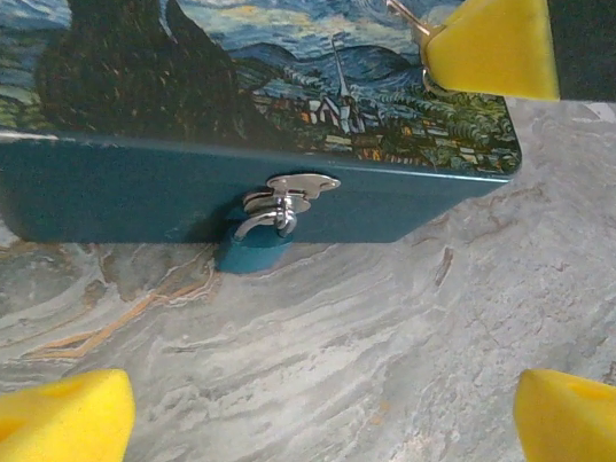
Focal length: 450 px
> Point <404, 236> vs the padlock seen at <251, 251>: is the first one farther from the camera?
Yes
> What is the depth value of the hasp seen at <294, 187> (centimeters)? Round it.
Around 13cm
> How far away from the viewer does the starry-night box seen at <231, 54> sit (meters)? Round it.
Around 0.12m
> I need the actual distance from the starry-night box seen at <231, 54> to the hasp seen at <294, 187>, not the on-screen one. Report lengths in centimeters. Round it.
Around 4cm
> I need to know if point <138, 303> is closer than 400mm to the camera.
Yes
